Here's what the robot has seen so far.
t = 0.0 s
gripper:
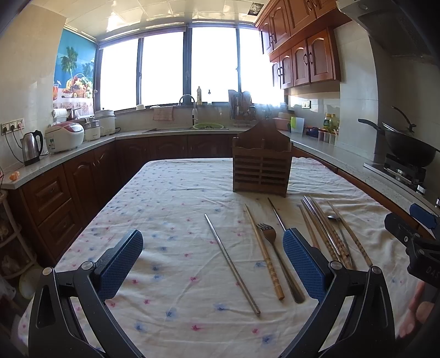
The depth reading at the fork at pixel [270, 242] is 254 mm.
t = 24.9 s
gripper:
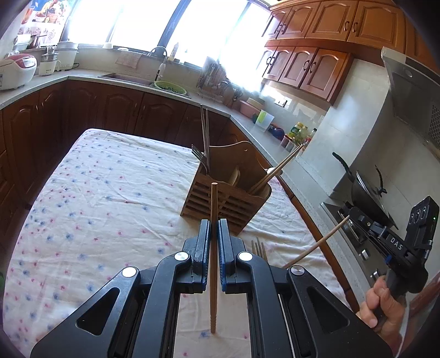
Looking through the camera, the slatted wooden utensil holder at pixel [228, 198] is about 322 mm away.
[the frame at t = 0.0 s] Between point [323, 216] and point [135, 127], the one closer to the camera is point [323, 216].
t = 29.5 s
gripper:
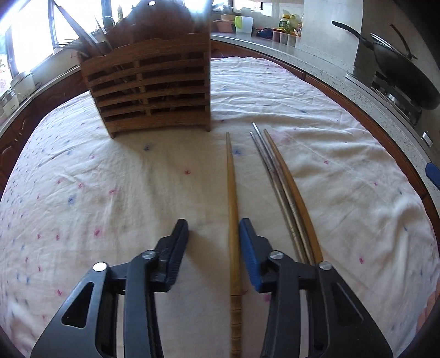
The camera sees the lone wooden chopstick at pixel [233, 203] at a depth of 137 mm.
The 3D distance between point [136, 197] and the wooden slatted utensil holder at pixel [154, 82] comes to 116 mm.
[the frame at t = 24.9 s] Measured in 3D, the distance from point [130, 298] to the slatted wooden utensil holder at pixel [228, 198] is 282 mm.
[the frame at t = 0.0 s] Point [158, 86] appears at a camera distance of 1883 mm.
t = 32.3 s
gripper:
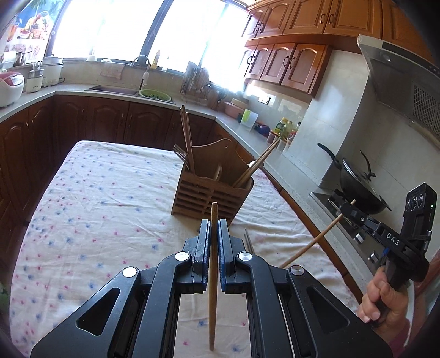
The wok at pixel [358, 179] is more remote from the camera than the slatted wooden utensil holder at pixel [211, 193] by 149 mm.
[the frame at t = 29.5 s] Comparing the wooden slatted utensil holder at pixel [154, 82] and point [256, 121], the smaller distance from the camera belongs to the wooden slatted utensil holder at pixel [154, 82].
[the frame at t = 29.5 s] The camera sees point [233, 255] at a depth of 112 mm.
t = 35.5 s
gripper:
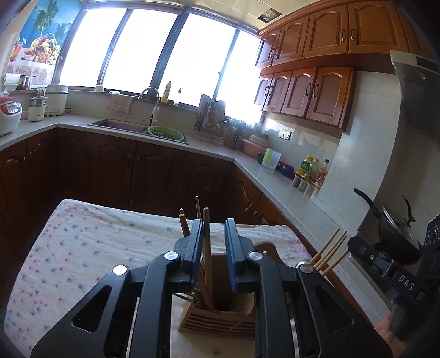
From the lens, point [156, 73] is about 1460 mm away.
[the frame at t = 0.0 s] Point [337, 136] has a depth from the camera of 908 mm.
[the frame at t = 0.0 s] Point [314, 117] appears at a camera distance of 1417 mm.
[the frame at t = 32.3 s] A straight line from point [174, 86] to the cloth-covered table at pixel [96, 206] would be 1639 mm long.
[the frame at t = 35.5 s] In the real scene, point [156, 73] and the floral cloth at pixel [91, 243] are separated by 1750 mm, point to point.
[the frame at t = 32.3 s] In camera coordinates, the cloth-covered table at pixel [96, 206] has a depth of 297 mm.
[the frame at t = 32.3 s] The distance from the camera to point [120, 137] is 1204 mm.
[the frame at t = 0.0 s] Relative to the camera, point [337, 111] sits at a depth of 1030 mm.
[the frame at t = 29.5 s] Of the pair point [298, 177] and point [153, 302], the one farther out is point [298, 177].
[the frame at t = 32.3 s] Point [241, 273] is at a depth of 72 mm.
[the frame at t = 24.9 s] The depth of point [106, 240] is 231 mm.
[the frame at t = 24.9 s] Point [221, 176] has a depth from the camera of 359 mm.
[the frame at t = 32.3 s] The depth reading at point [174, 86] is 1552 mm.
